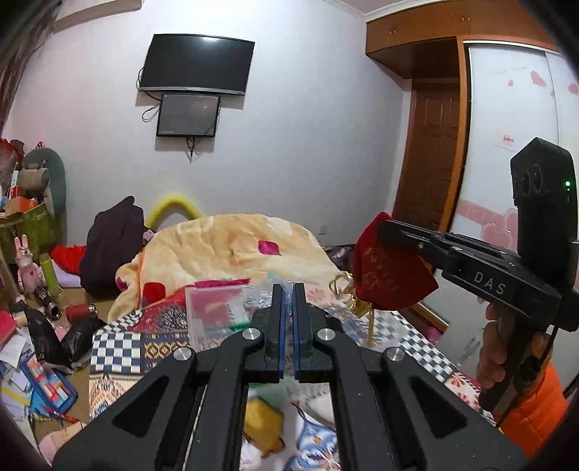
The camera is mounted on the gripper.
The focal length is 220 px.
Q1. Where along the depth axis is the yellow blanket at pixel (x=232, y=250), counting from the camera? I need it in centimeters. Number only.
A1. 76.9

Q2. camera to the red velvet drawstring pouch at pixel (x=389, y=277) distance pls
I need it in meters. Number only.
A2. 0.154

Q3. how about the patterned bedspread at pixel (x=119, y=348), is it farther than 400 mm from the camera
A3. no

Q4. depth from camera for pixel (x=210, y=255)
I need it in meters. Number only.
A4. 0.735

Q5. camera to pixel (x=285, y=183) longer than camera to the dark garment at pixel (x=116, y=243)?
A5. yes

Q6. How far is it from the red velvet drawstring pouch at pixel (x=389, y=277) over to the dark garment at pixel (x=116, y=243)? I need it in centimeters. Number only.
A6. 82.7

